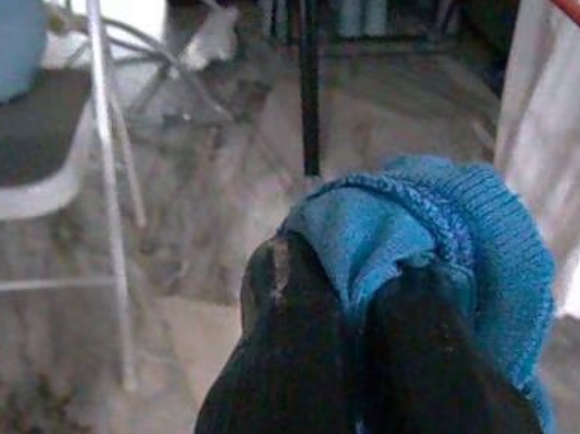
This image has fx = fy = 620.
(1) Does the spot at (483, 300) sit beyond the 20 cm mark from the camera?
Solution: No
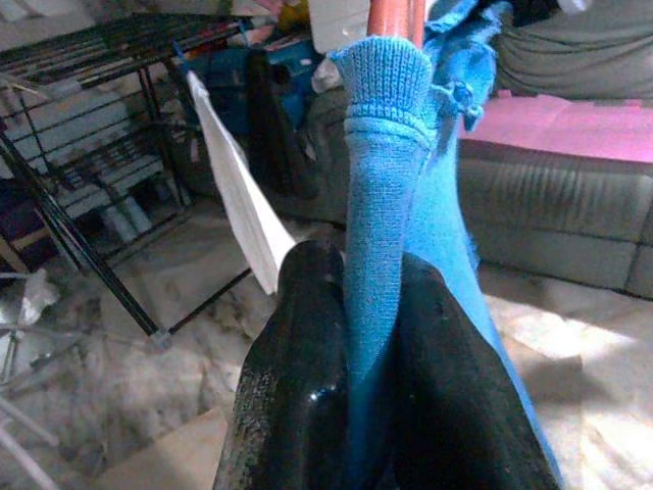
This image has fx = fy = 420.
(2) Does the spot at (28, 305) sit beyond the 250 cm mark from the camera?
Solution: No
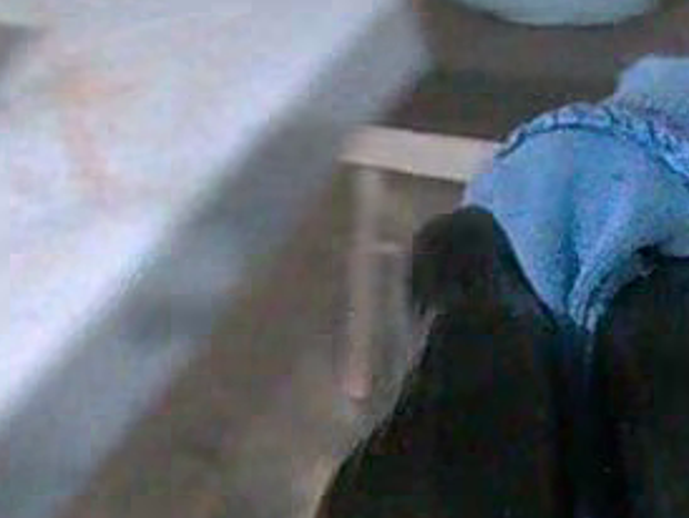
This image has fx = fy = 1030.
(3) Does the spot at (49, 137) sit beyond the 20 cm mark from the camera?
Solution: Yes
